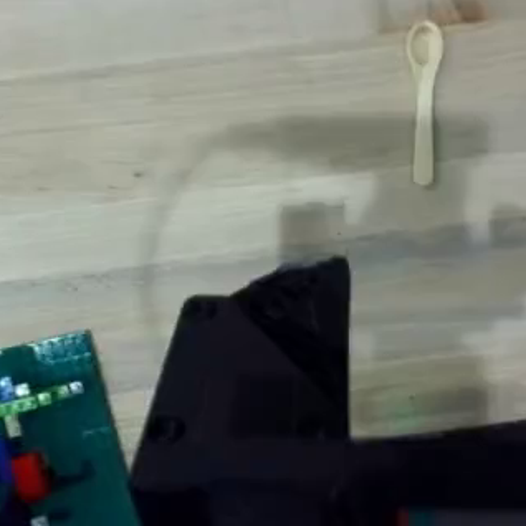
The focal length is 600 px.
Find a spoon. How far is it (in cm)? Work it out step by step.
Position in the image: (424, 37)
Edges: (425, 20), (425, 186)
Apparent size = 186 - 20 = 166 px
Real size ≈ 11.3 cm
Distance from the camera = focal length · real size / apparent size = 600 · 11.3 / 166 = 40.8 cm
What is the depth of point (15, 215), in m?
0.420
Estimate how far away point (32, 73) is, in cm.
41.1
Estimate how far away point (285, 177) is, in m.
0.421
